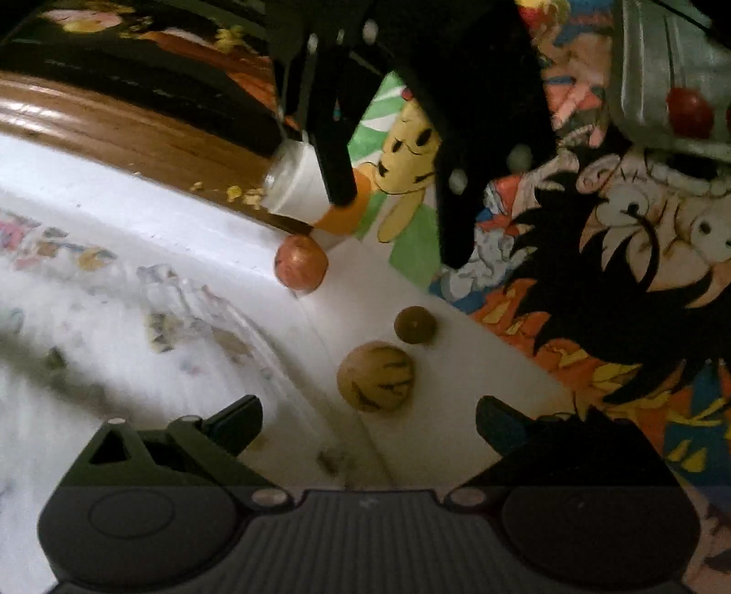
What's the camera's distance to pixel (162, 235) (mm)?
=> Roughly 367mm from the viewpoint.
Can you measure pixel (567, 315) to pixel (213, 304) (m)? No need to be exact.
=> 0.25m
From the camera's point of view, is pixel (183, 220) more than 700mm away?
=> no
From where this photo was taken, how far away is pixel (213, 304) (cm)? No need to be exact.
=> Roughly 26cm.
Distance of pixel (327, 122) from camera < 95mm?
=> no
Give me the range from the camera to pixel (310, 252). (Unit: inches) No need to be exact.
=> It's 15in away.
